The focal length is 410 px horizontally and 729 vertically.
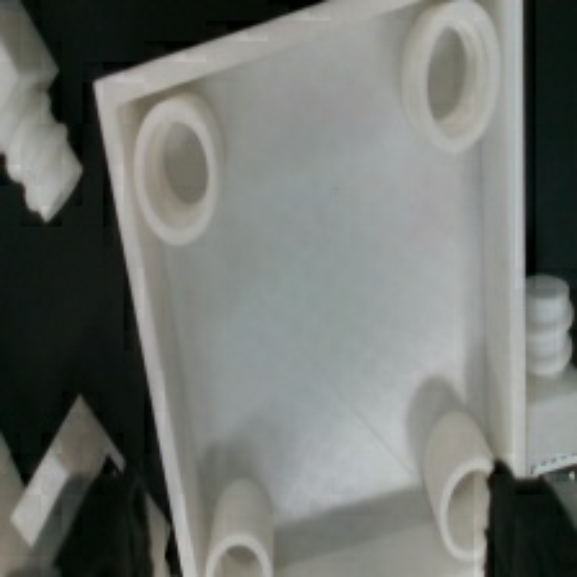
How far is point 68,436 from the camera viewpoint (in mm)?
194

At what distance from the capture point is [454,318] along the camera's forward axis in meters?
0.207

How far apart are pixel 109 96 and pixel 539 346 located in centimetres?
19.7

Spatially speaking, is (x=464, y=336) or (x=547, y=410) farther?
(x=464, y=336)

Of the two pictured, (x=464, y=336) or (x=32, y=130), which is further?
(x=464, y=336)

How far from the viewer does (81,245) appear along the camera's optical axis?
0.640 feet

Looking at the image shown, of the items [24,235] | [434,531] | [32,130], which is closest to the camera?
[32,130]

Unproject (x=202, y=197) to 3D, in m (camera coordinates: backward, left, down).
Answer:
(-0.191, 0.042, -0.023)

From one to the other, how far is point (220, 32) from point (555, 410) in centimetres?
18.0

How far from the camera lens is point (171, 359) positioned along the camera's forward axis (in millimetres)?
197

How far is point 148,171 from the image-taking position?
16.9 centimetres

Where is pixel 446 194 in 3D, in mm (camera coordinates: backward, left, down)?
(-197, -75, -24)

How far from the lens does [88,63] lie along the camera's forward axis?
0.593 feet

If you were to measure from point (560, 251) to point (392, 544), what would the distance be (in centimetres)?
12.1

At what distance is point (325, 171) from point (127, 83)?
87 millimetres

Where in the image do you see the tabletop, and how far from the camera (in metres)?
(310, 284), 0.200 metres

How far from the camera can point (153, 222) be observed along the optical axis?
0.169m

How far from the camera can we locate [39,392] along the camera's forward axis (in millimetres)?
207
